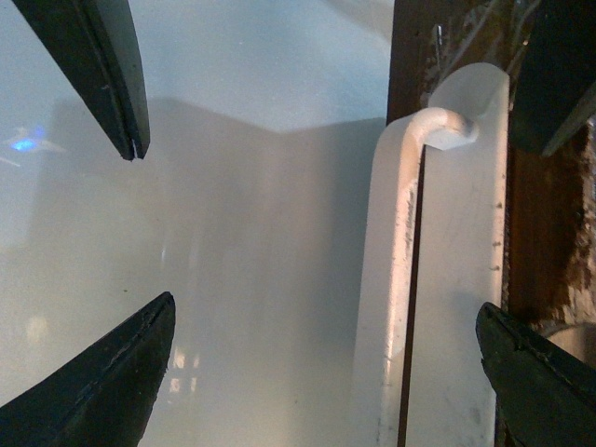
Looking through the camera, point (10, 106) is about 7.7 inches away.
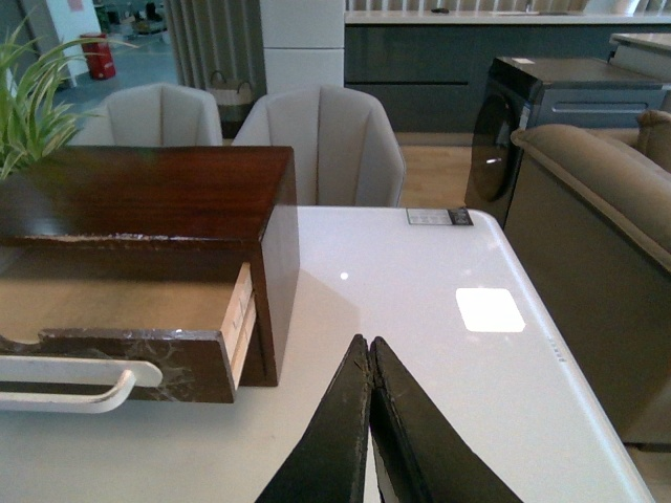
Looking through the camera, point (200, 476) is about 16.6 inches away.
